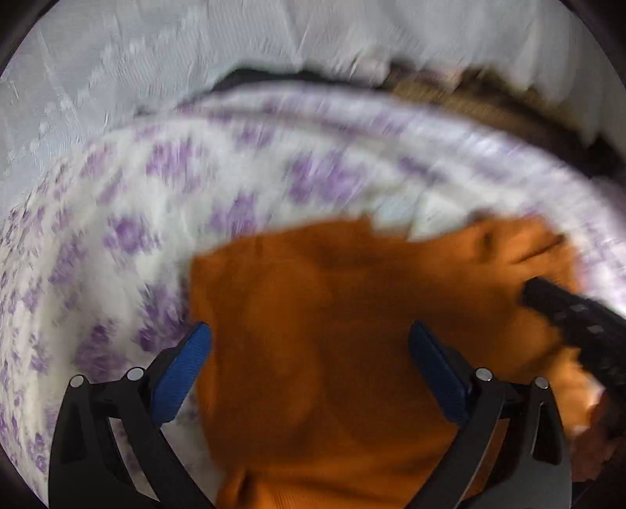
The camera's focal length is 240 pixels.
### Which of the surface at column 205, row 352 and the surface at column 352, row 150 is the camera farther from? Tell me briefly.
It would be the surface at column 352, row 150.

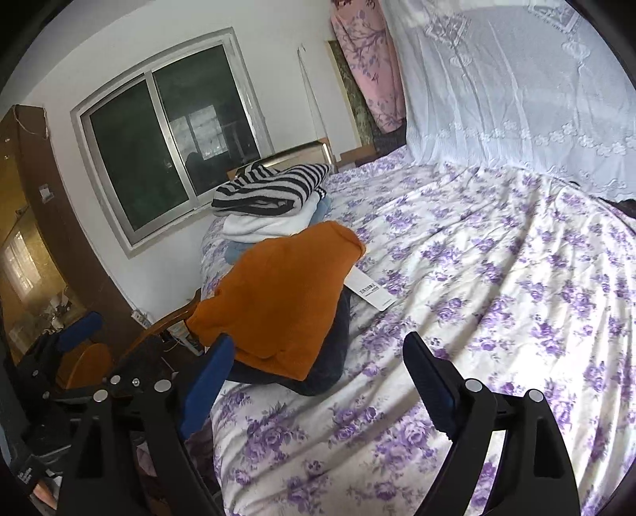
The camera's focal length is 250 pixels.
### Which of the surface at column 404, row 464 and the surface at column 510, row 278 is the camera farther from? Tell me briefly.
It would be the surface at column 510, row 278.

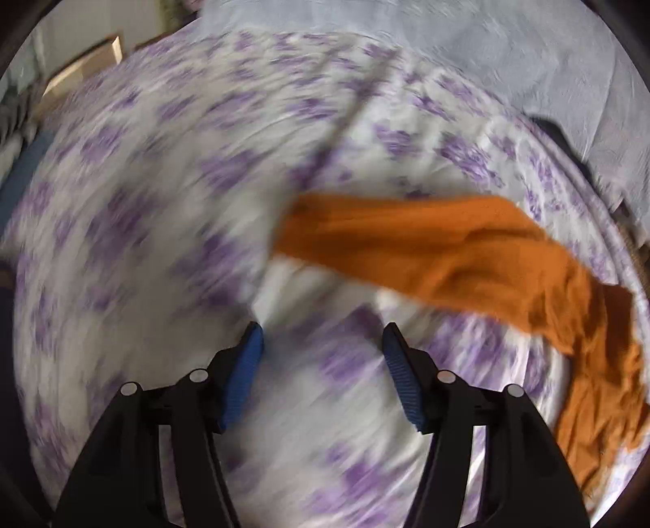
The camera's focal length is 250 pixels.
### Which of the surface at column 134, row 135 and the surface at column 332, row 187 is the camera farther from? Tell me briefly.
It would be the surface at column 134, row 135.

